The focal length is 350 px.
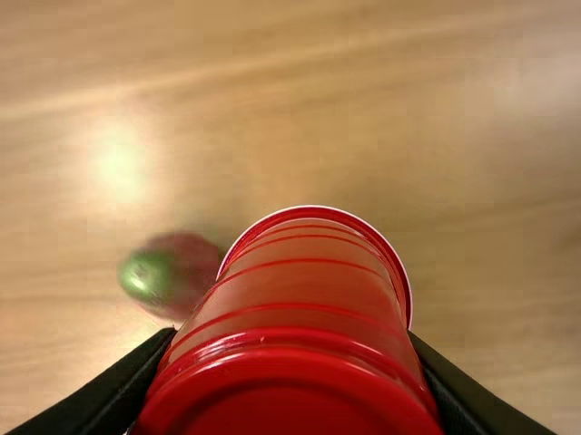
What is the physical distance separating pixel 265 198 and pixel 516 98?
8.32 inches

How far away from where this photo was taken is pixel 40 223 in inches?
11.31

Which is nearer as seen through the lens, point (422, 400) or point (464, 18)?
point (422, 400)

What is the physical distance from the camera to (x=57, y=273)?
0.915 feet

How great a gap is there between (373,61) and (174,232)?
8.37 inches

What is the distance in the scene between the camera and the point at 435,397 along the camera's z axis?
6.6 cm

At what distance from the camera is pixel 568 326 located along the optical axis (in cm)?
24.3

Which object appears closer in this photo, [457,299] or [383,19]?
[457,299]

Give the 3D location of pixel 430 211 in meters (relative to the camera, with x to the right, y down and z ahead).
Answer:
(0.110, -0.006, 0.264)

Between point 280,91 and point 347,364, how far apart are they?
26.6 centimetres

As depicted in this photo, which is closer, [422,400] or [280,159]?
[422,400]

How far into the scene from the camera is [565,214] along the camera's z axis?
0.26 metres

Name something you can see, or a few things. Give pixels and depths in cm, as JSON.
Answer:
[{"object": "upturned red plastic cup", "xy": [309, 299], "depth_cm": 6.9}]

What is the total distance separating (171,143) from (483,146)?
24.7 cm

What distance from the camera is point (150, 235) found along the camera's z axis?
27.8 centimetres

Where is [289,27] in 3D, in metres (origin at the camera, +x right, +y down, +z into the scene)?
(0.004, -0.164, 0.298)

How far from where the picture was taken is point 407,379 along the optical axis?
63 millimetres

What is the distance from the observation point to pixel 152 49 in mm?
306
